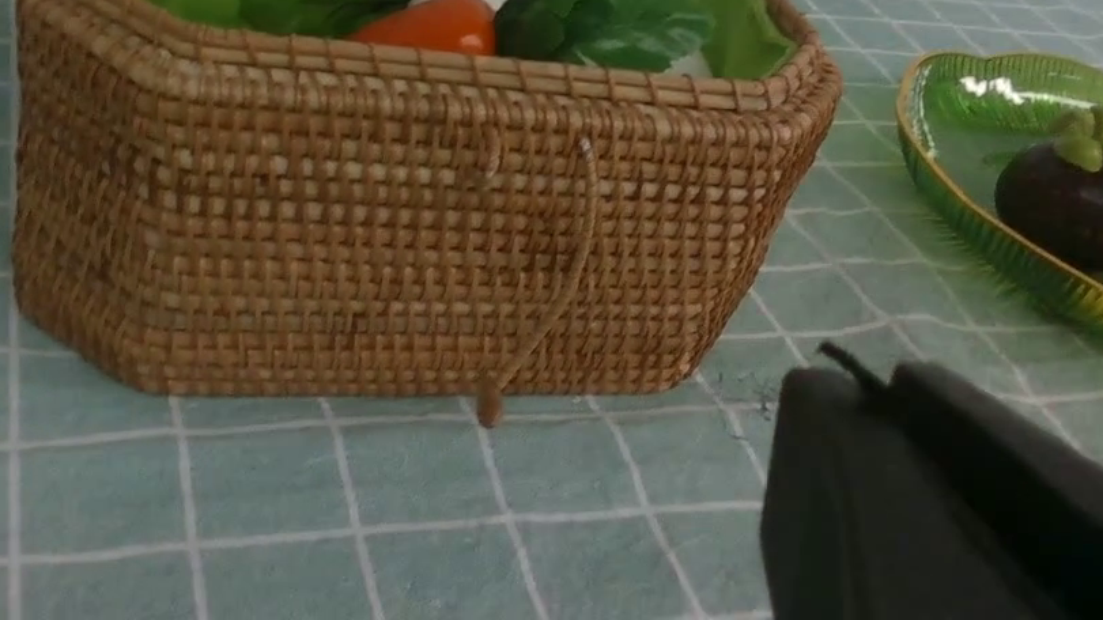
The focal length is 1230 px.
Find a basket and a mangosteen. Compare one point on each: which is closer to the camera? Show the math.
Basket: pixel (335, 216), depth ≈ 35.9 cm
Mangosteen: pixel (1072, 186), depth ≈ 54.6 cm
Depths: 35.9 < 54.6
Closer: basket
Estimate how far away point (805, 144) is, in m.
0.40
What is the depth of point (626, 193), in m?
0.38
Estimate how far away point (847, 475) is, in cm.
9.3
